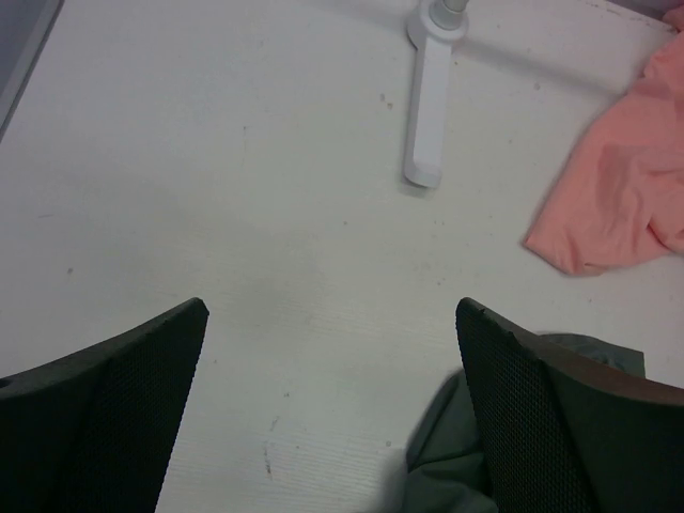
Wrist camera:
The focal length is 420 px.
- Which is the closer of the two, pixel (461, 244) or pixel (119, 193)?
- Looking at pixel (461, 244) and pixel (119, 193), the camera sits closer to pixel (119, 193).
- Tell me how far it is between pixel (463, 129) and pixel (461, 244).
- The real-world distance between pixel (463, 129) and pixel (461, 244) is approximately 12.3 cm.
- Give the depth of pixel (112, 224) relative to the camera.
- The estimated depth of pixel (112, 224) from the camera is 33.1 cm.
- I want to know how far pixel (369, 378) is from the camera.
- From the lens, pixel (369, 378) is about 34.8 cm away.
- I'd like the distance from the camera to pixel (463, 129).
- The range from the camera to pixel (463, 129) is 42.6 cm.
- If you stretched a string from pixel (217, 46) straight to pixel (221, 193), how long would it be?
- Between pixel (217, 46) and pixel (221, 193), the distance is 14.7 cm.
